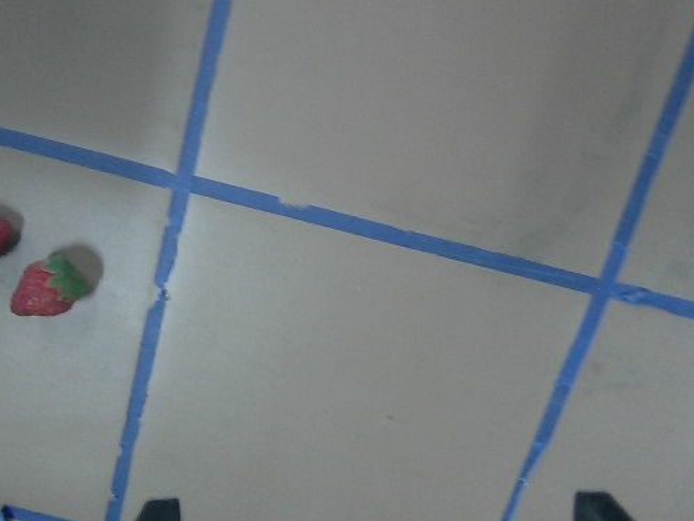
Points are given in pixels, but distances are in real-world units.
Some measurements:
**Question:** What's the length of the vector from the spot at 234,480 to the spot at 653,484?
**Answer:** Approx. 10.1 inches

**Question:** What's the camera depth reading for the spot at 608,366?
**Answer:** Approx. 14.8 inches

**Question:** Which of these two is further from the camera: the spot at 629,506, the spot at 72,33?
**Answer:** The spot at 629,506

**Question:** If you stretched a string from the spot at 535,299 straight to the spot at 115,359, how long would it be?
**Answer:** Approx. 9.7 inches

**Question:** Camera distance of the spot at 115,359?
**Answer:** Approx. 14.8 inches

